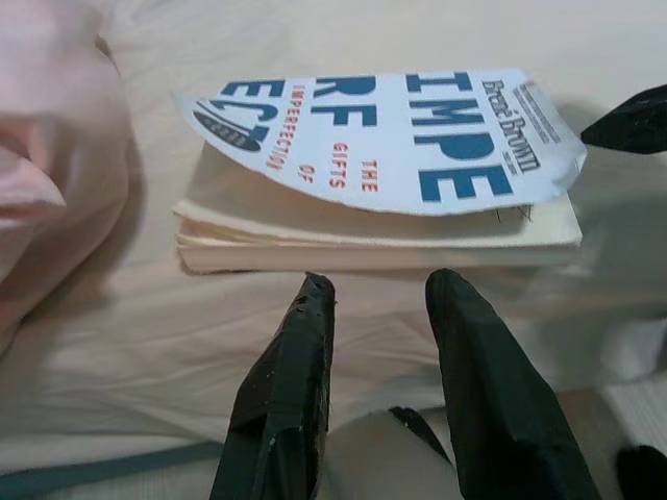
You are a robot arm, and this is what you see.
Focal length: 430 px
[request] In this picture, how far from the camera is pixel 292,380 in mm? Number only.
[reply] 67
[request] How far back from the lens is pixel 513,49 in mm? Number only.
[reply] 286
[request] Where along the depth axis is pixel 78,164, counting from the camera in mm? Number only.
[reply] 158
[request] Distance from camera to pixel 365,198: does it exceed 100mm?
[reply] Yes.
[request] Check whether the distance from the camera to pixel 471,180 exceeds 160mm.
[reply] Yes.
